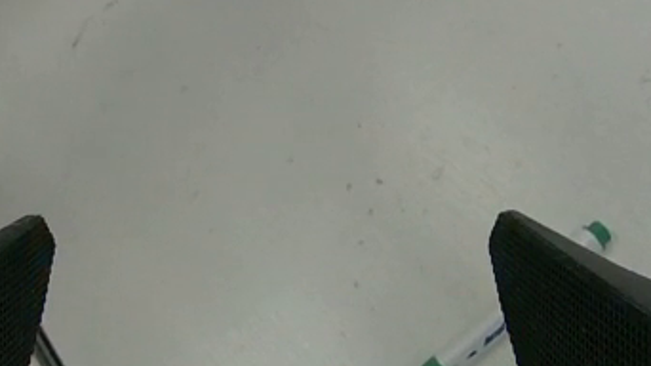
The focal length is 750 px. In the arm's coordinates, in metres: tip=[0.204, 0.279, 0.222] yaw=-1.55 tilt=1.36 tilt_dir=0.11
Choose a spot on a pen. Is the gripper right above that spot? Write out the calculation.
Pen: at (463, 351)
Where the gripper would land: (452, 364)
Offset right in the picture ~ 0.005 m
Offset up in the picture ~ 0.006 m
Picture right, in the arm's axes = (cos(yaw), sin(yaw)) = (cos(-1.55), sin(-1.55)) = (0.021, -1.000)
Picture up, in the arm's axes = (-sin(yaw), cos(yaw)) = (1.000, 0.021)
Move = offset right * picture right + offset up * picture up = 0.005 * (0.021, -1.000) + 0.006 * (1.000, 0.021) = (0.006, -0.005) m
Target = tip + move = (0.204, 0.279) + (0.006, -0.005) = (0.210, 0.274) m
Distance to move = sqrt(0.006**2 + (-0.005)**2) = 0.008 m
Lined up (within 0.02 m)? 0.008 < 0.02, so yes
